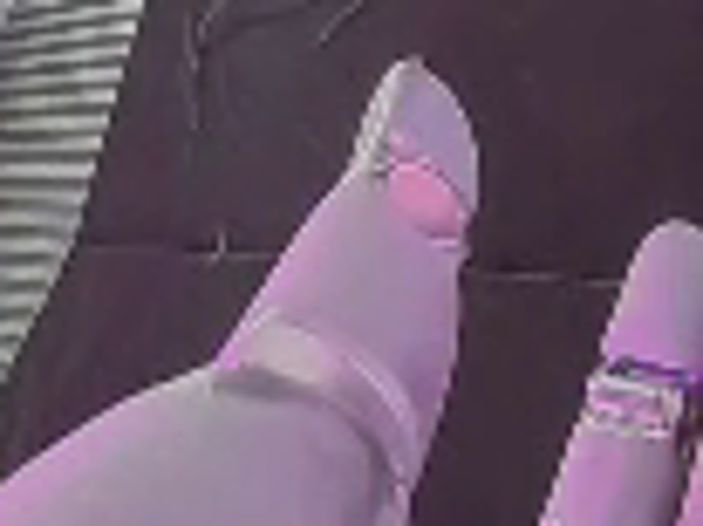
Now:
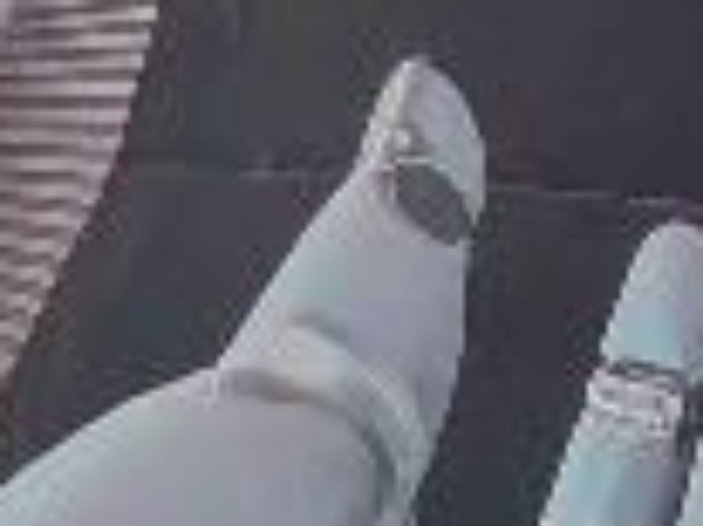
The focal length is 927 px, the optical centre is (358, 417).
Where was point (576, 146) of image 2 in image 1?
[528, 231]
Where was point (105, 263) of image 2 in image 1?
[65, 344]
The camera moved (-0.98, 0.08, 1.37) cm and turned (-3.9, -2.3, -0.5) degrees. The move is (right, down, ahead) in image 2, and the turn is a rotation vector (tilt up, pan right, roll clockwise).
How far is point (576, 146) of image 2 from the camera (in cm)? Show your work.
In image 1: (528, 231)
Lens distortion: too large to triangulate
Estimated depth ~ 82.3 cm
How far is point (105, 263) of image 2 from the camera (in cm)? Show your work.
In image 1: (65, 344)
Lens distortion: too large to triangulate
Estimated depth ~ 122.6 cm
